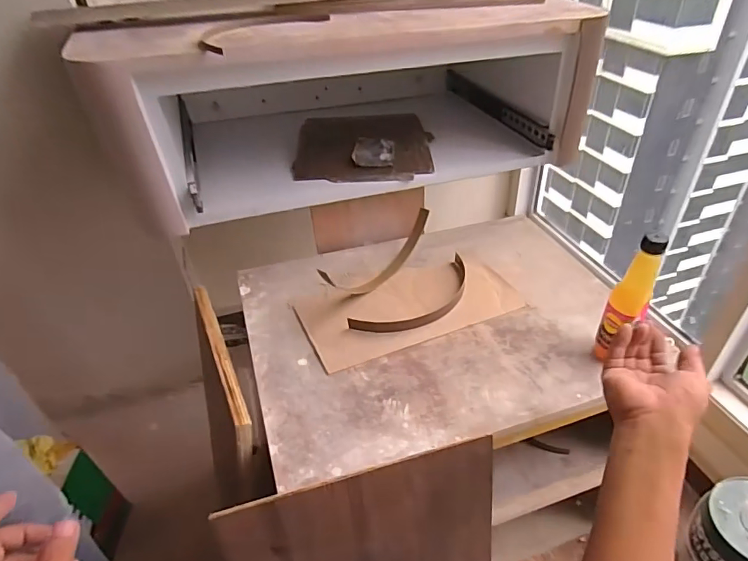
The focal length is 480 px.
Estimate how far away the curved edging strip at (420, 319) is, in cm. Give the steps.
Endpoints: (349, 329), (463, 261)
Real size ~ 22.0 cm
Size in the image = sqrt((463 - 349)**2 + (329 - 261)**2) = 133 px
Distance from the camera = focal length * real size / size in the image = 480 * 22.0 / 133 = 79.4 cm
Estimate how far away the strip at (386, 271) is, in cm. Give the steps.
Endpoints: (320, 277), (429, 212)
Real size ~ 22.7 cm
Size in the image = sqrt((429 - 320)**2 + (277 - 212)**2) = 127 px
Distance from the camera = focal length * real size / size in the image = 480 * 22.7 / 127 = 85.8 cm
